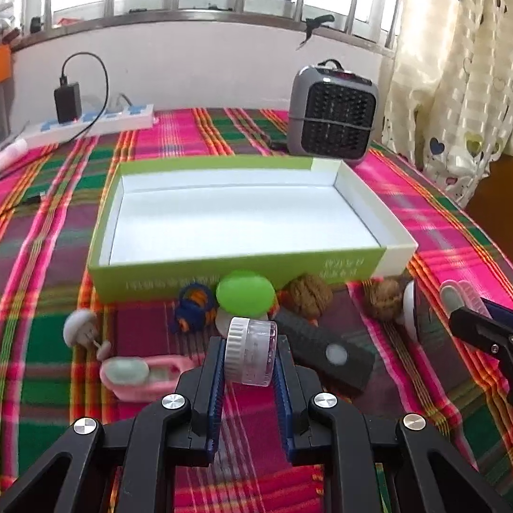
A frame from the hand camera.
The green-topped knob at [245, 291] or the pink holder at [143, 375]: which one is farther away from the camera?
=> green-topped knob
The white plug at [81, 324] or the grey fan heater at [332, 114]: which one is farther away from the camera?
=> grey fan heater
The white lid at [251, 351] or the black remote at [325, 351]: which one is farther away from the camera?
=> black remote
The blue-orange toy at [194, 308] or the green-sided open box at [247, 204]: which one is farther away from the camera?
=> green-sided open box
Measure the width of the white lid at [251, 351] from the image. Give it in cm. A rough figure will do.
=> 2
